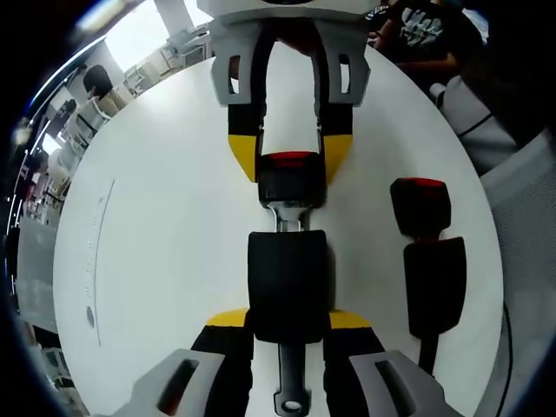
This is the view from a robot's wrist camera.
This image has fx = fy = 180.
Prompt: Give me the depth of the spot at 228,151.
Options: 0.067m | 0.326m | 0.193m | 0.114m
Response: 0.193m

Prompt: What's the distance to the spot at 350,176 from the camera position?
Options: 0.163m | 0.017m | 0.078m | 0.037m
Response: 0.163m

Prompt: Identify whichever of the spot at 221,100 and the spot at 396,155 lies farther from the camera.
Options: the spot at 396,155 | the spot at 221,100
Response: the spot at 396,155

